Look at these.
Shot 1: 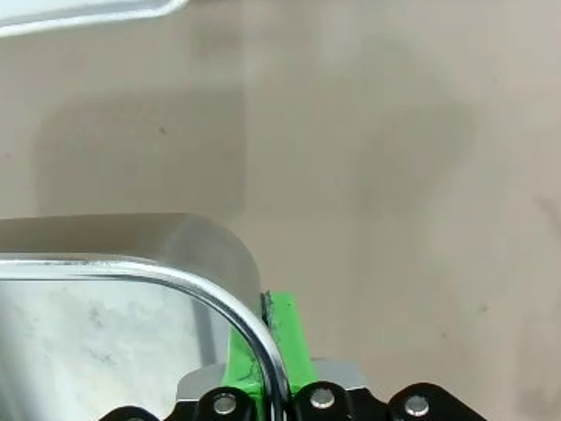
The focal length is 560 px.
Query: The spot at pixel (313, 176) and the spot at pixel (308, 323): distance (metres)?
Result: ~0.078 m.
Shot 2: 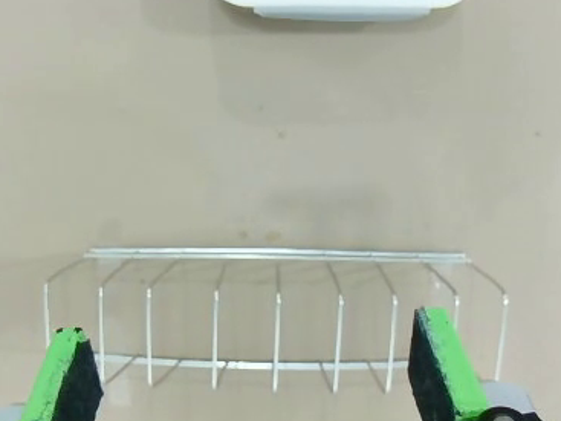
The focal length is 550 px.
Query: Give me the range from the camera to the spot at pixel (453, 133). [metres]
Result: ~0.426 m.
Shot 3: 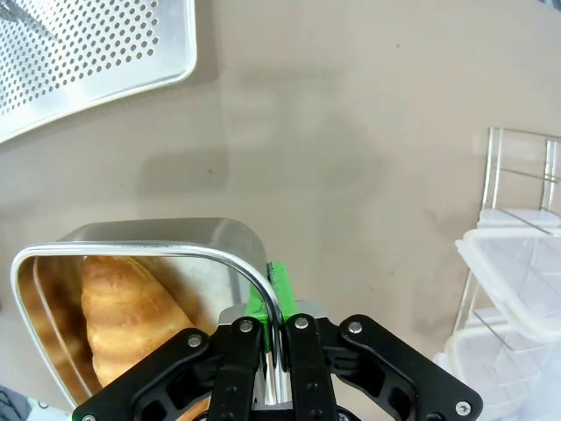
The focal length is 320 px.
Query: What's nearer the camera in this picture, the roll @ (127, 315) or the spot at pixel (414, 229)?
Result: The roll @ (127, 315).
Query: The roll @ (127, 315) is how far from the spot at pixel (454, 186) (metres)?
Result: ~0.283 m.
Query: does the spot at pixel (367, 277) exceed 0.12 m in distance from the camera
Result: Yes.
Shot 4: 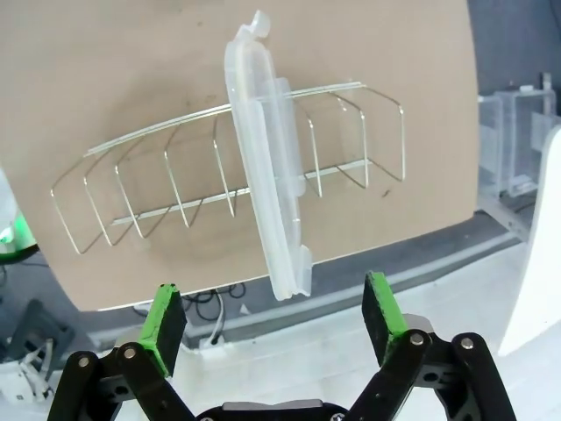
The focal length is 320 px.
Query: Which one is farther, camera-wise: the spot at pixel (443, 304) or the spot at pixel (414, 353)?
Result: The spot at pixel (443, 304).
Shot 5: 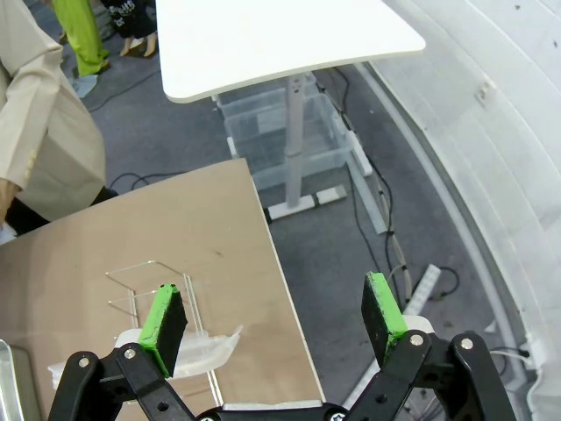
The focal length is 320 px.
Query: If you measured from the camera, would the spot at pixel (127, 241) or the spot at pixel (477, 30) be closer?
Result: The spot at pixel (127, 241).
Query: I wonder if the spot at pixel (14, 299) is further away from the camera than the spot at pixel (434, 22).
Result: No.
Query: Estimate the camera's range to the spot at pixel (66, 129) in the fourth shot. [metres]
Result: ~0.287 m.
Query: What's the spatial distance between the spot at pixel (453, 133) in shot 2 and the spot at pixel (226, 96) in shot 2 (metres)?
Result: ~0.182 m.
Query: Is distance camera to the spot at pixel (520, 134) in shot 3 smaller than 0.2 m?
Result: No.
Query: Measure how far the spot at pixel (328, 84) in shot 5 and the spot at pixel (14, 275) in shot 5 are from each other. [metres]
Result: ~1.692 m.
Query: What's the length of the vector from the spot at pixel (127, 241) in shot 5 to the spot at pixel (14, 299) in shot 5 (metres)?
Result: ~0.247 m.
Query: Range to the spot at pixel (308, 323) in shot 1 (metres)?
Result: ~0.290 m.
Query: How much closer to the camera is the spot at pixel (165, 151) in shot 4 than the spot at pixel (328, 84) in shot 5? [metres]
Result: 1.375 m.
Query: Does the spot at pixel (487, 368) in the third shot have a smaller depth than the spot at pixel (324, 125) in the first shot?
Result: No.
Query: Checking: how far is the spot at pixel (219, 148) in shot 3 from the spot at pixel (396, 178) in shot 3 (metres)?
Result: ~0.156 m.
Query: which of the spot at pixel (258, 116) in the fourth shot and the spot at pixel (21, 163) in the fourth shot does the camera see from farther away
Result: The spot at pixel (21, 163) in the fourth shot.
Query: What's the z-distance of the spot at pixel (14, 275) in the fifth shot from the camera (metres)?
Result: ~0.406 m.
